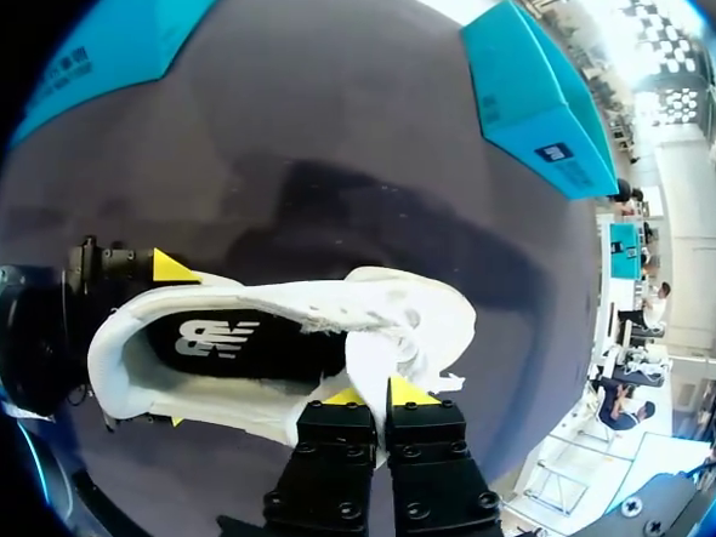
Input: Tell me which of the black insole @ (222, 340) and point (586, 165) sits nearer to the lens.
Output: black insole @ (222, 340)
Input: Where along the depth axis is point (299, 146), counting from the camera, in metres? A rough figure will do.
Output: 0.21
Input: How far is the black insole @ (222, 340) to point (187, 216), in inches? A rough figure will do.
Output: 4
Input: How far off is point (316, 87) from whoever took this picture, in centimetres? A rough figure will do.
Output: 21
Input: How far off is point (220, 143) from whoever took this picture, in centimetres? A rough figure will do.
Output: 18
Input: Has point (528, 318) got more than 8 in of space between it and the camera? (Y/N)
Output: Y
